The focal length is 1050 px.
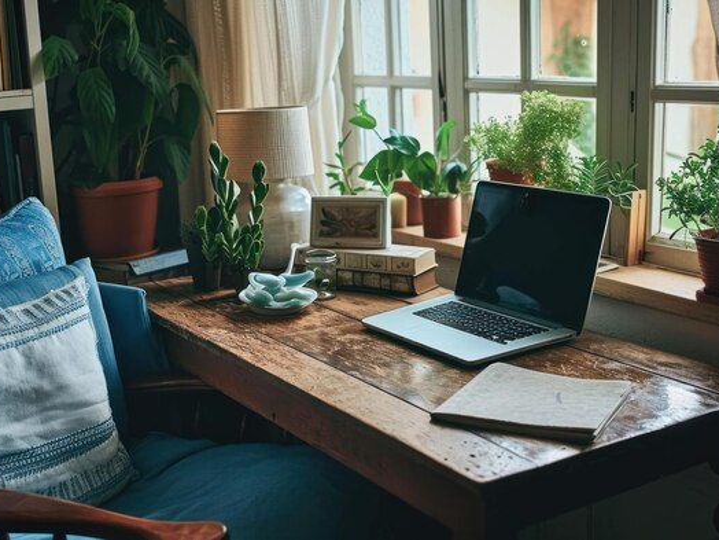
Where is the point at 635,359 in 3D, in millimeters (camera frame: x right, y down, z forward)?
(496, 160, 1882)

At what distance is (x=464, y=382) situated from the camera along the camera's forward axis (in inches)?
70.9

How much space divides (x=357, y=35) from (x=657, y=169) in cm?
116

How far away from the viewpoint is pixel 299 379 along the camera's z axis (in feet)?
6.06

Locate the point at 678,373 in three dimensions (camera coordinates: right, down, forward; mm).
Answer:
(545, 176, 1794)

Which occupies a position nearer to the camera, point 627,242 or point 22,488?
point 22,488

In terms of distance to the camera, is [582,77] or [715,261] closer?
[715,261]

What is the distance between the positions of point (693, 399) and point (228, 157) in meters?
1.34

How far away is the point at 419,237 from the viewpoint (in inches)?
106

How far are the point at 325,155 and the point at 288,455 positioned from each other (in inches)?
43.5

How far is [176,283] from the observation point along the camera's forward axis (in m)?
2.64

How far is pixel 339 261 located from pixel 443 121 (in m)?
0.55

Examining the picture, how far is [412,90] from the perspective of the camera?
293 cm

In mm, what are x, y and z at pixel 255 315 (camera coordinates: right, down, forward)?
(-227, 99, 2308)

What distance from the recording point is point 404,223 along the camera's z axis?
110 inches

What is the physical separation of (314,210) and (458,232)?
38 centimetres

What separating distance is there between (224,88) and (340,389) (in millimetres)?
1345

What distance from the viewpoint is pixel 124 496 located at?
2.01 m

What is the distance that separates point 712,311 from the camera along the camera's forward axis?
1913mm

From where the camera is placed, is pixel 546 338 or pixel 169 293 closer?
pixel 546 338

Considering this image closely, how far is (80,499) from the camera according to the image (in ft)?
6.37
